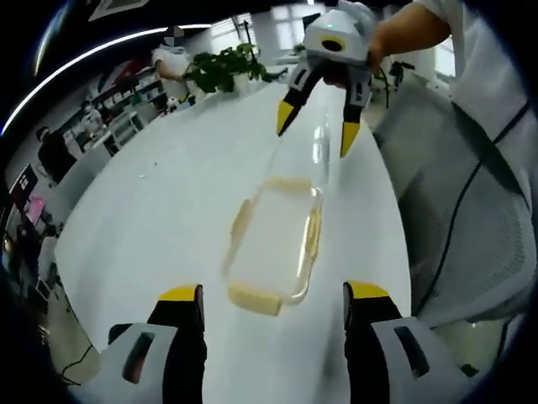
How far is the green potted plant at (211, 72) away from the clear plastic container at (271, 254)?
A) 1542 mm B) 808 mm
B
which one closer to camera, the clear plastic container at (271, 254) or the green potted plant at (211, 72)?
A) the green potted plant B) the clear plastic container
B
